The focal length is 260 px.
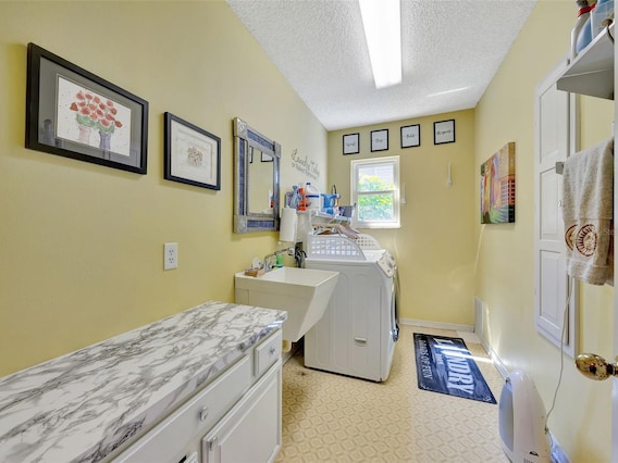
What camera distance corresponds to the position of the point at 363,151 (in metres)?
3.64

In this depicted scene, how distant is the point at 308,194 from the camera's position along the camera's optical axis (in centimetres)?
255

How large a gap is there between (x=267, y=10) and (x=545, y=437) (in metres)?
2.84

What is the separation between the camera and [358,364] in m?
2.20

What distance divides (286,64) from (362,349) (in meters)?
2.55

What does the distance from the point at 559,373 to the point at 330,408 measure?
135 centimetres

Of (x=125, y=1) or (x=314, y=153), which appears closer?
(x=125, y=1)

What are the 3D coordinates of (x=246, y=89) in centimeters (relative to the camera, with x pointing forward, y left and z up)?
(181, 46, 102)

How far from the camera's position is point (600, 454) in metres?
1.12

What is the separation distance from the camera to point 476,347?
283 cm

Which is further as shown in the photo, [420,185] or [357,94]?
[420,185]

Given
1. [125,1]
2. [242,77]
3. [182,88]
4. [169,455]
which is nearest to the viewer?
[169,455]

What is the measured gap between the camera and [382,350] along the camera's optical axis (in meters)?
2.13

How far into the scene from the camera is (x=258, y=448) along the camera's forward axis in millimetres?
1103

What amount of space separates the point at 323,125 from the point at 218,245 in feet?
8.77

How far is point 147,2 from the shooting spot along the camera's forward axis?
108cm

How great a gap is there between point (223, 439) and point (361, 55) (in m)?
2.62

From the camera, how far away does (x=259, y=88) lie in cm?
198

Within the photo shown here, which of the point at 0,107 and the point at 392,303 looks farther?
the point at 392,303

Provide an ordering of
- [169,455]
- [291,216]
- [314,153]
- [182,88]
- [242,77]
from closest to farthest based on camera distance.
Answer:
[169,455]
[182,88]
[242,77]
[291,216]
[314,153]

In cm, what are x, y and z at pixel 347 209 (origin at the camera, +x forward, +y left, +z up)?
(335, -48, 29)

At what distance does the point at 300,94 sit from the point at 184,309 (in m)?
2.42

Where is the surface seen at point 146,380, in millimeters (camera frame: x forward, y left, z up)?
(677, 452, -413)
